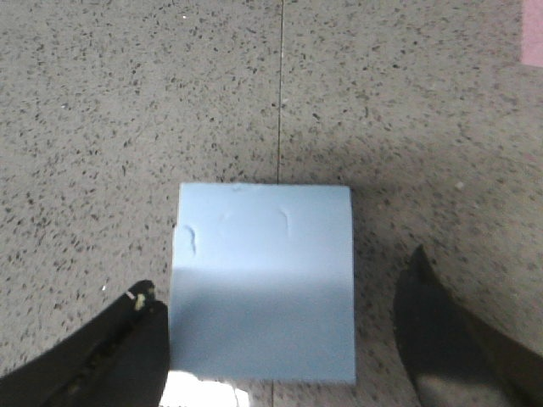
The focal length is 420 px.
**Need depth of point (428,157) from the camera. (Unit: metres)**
0.206 meters

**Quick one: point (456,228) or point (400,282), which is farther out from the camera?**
Point (456,228)

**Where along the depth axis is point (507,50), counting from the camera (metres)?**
0.219 meters

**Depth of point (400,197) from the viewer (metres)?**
0.201 meters

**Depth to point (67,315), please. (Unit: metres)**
0.189 meters

